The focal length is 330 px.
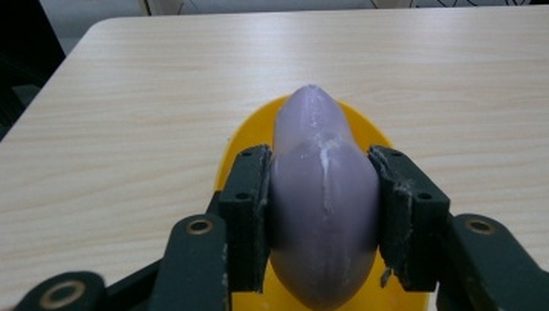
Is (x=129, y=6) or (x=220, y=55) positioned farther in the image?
(x=129, y=6)

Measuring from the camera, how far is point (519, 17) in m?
0.372

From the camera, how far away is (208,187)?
0.200 metres

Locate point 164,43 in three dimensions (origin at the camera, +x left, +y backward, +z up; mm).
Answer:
(107, -328, 110)

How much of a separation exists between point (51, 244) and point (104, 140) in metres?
0.078

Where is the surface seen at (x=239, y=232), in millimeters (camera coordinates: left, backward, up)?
(8, -75, -17)

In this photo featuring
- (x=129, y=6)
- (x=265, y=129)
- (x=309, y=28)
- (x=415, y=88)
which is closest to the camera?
(x=265, y=129)

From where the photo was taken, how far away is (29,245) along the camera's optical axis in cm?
17.6

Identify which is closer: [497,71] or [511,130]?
[511,130]

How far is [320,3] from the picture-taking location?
2548mm

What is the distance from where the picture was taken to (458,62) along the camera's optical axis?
0.300 meters

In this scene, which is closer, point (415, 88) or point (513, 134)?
point (513, 134)

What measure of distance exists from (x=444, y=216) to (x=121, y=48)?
1.087ft

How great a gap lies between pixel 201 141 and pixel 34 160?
104mm

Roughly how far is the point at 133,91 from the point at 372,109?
190mm

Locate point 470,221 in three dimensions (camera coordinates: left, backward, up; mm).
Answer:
(-41, -67, -14)

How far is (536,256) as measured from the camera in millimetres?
163

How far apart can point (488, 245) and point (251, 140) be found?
123mm

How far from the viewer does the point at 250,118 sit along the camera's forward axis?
16.6cm

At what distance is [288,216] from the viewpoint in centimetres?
8.0

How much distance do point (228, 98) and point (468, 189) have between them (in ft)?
0.590

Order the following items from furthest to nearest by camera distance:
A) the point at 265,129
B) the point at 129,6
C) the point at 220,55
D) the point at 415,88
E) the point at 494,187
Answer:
the point at 129,6 → the point at 220,55 → the point at 415,88 → the point at 494,187 → the point at 265,129

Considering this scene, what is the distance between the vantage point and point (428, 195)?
2.87 inches
